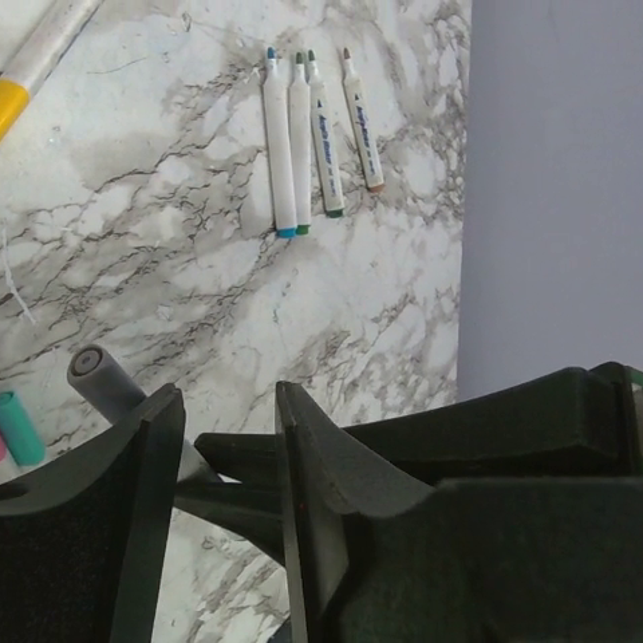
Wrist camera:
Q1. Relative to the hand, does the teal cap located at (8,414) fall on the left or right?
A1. Left

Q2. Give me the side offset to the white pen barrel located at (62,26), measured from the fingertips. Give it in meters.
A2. Left by 0.064 m

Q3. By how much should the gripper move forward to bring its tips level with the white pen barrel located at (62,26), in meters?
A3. 0.134 m

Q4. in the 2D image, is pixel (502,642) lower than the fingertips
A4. Yes

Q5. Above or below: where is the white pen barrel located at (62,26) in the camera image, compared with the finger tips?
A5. Above

